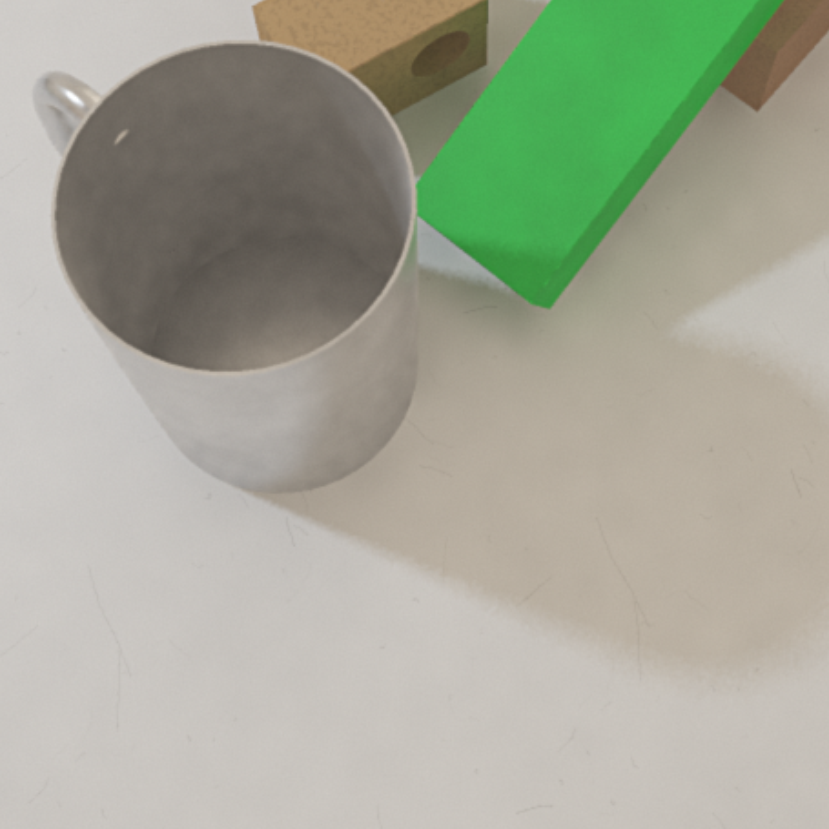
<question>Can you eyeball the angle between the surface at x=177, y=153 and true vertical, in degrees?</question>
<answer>1</answer>
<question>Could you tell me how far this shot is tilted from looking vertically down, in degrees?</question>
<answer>17</answer>
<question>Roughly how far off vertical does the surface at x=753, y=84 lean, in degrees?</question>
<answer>0</answer>
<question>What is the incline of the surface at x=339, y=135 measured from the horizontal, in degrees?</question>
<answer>89</answer>
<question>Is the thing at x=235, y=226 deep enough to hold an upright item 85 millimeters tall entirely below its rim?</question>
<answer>yep</answer>
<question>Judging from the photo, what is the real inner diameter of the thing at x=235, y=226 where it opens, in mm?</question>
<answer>90</answer>
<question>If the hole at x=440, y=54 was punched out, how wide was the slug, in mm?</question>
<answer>22</answer>
